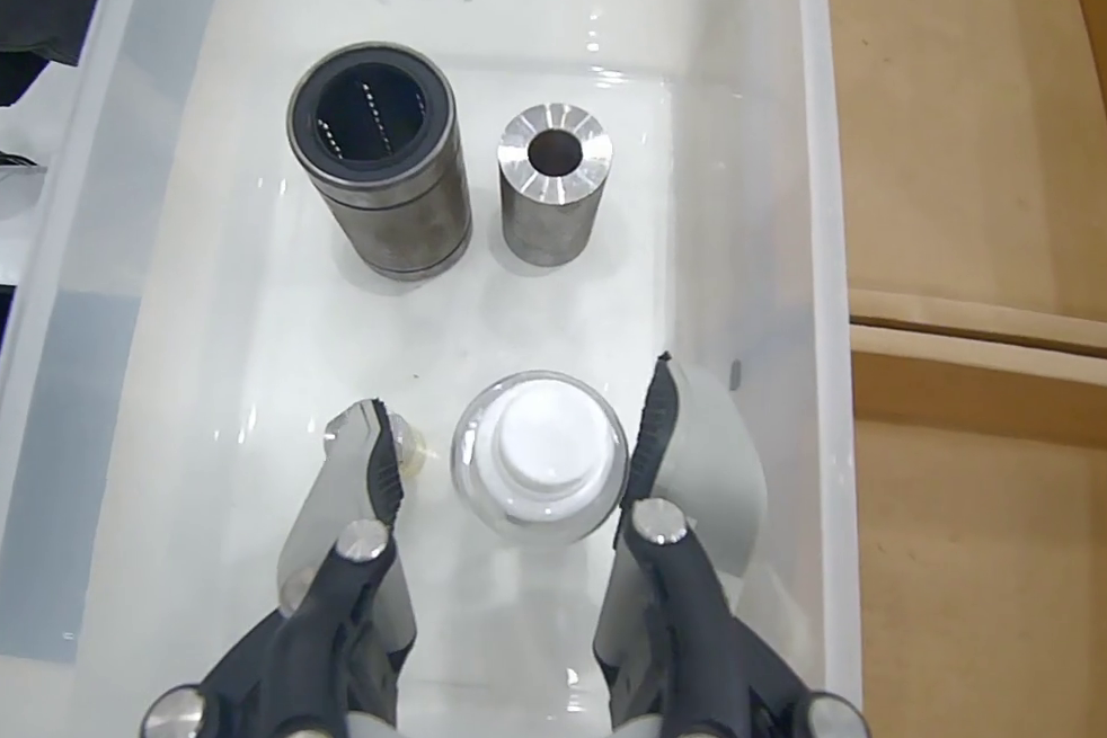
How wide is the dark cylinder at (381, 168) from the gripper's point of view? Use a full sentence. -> The span of the dark cylinder at (381, 168) from edge to edge is 4.7 cm.
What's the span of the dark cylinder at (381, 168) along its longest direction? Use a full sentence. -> Along its longest axis, the dark cylinder at (381, 168) measures 7.9 cm.
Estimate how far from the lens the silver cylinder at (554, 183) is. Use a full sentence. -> From the viewpoint of this photo, the silver cylinder at (554, 183) is 17.7 cm away.
